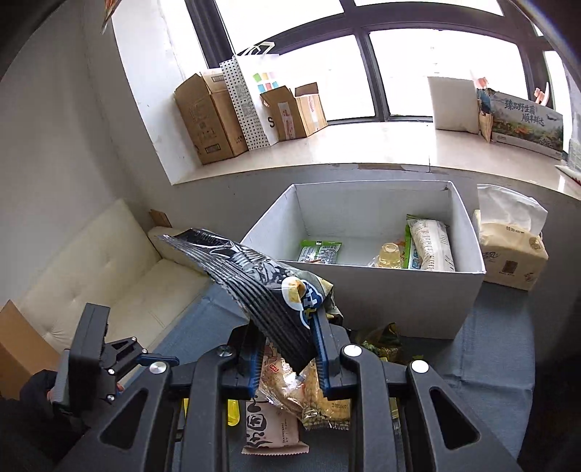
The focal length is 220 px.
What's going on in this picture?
A black gripper holds a dark striped packet over a blue-covered table, with other packaged items and a large white open box nearby and a windowed wall behind.
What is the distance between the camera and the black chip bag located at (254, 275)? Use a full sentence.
In camera coordinates, the black chip bag located at (254, 275) has a depth of 9.8 cm.
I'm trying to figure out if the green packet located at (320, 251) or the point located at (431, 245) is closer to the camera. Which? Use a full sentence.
From the camera's viewpoint, the closer of the green packet located at (320, 251) and the point located at (431, 245) is the point located at (431, 245).
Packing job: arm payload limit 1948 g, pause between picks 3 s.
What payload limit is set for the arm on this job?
The arm's payload limit is 1948 g.
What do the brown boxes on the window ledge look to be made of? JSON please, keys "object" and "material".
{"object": "brown boxes on the window ledge", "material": "cardboard"}
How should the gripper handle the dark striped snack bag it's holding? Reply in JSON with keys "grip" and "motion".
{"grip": "light, just enough to stop it slipping without crushing the contents", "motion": "slow and smooth, no jerks"}
